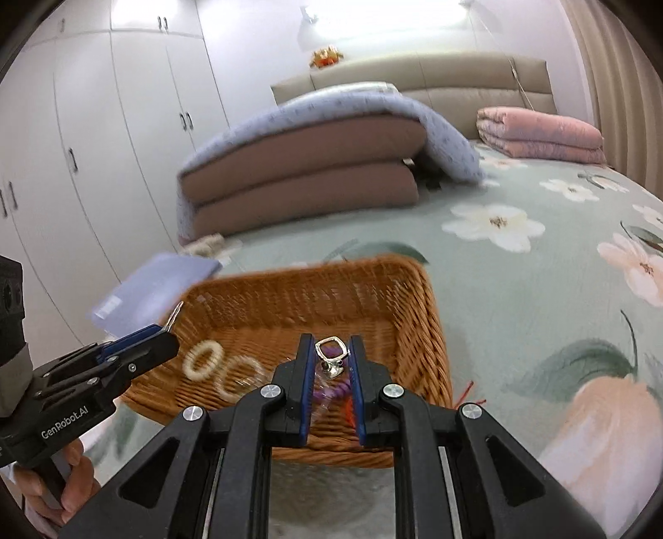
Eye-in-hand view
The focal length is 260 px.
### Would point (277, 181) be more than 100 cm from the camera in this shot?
No

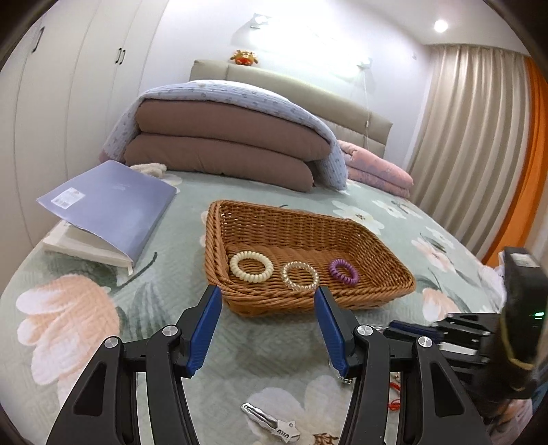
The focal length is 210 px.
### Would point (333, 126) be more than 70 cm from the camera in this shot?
Yes

